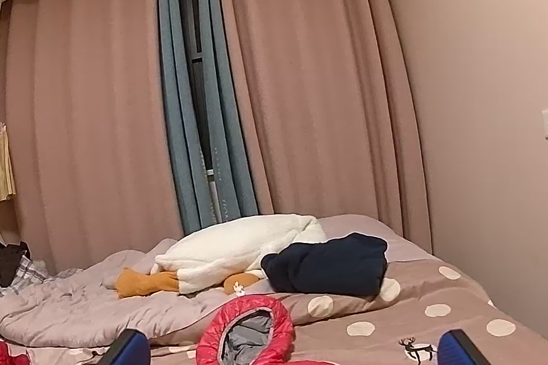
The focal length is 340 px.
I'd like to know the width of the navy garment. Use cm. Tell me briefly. Measured across, the navy garment comes to 14.8 centimetres.
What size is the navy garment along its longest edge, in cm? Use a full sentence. The longest visible dimension of the navy garment is 33.1 centimetres.
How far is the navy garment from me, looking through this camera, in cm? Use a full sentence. The distance from the camera to the navy garment comes out to 89.3 centimetres.
